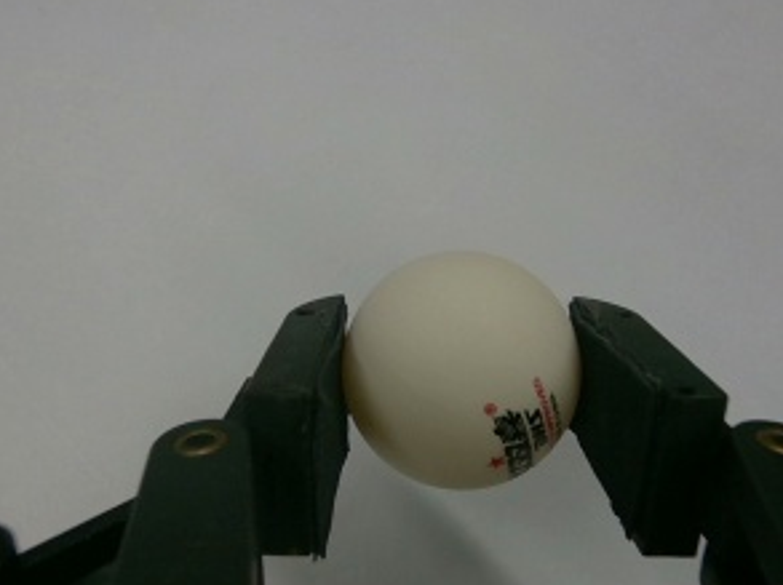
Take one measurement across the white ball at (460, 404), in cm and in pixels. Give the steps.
Physical size ≈ 3.5 cm
Opposite edges: (460, 255), (460, 487)
Apparent size = 487 − 255 = 232 px
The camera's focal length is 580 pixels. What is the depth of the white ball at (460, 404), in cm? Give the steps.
Depth = focal length × physical size / apparent size = 580 × 3.5 / 232 = 8.8 cm
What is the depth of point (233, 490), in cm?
6.0
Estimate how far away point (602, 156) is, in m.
0.209
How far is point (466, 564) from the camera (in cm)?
13.6
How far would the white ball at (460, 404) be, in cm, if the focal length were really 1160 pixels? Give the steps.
Depth = focal length × physical size / apparent size = 1160 × 3.5 / 232 = 17.5 cm
